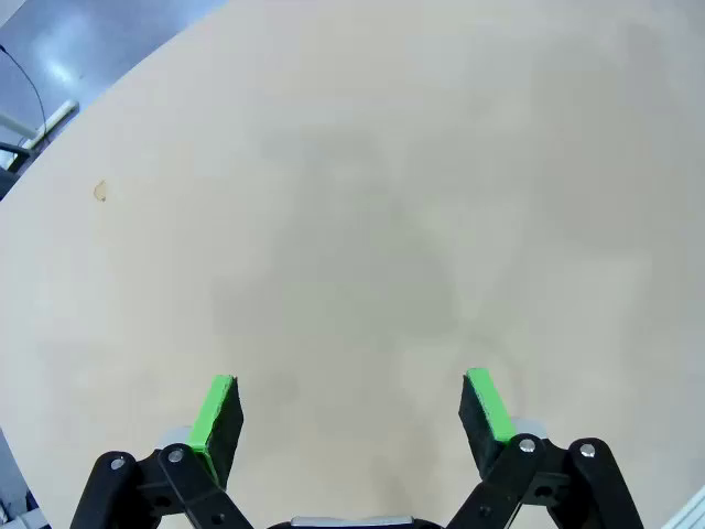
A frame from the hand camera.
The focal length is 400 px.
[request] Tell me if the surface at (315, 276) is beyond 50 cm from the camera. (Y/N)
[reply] N
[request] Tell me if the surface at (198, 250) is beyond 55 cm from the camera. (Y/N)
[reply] N
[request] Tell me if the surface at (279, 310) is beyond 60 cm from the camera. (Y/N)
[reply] N
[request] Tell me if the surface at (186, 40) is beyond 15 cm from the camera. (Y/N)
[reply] Y
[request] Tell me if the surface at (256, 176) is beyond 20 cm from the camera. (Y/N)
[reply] Y
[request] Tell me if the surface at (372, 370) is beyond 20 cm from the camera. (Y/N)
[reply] Y
